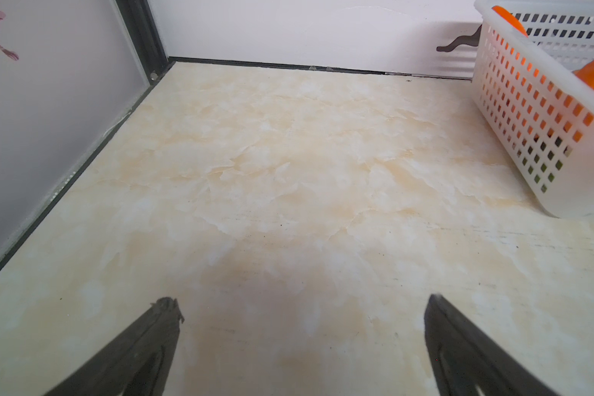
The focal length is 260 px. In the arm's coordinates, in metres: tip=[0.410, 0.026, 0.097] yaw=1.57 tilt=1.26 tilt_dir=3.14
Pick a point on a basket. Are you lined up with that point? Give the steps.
Basket: pixel (586, 155)
Going straight down, the gripper lands at: (294, 366)
Offset right in the image ≈ 0.205 m
Offset up in the image ≈ 0.099 m
Image right, in the arm's axes = (cos(yaw), sin(yaw)) = (cos(1.57), sin(1.57)) = (0.001, 1.000)
Image up, in the arm's axes = (-sin(yaw), cos(yaw)) = (-1.000, 0.001)
Move = offset right × image right + offset up × image up = 0.205 × (0.001, 1.000) + 0.099 × (-1.000, 0.001) = (-0.099, 0.205) m
Target = tip + move = (0.410, 0.026) + (-0.099, 0.205) = (0.311, 0.231) m
Distance to move = √((-0.099)² + 0.205²) = 0.228 m
Lined up (within 0.02 m)? 0.228 ≥ 0.02, so no
